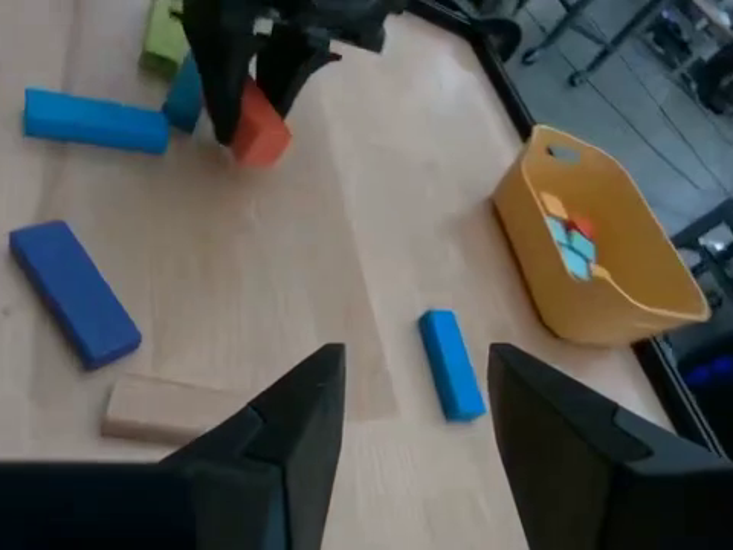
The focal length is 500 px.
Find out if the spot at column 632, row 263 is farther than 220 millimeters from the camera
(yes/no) Yes.
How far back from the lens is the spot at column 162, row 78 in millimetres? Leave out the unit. 364
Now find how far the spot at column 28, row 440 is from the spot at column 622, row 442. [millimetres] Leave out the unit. 227
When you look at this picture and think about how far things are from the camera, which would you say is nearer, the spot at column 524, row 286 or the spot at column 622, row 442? spot at column 622, row 442
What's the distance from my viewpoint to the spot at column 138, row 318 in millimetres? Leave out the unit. 255
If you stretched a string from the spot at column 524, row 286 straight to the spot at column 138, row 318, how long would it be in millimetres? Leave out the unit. 326
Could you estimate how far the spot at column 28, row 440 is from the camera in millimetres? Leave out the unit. 203
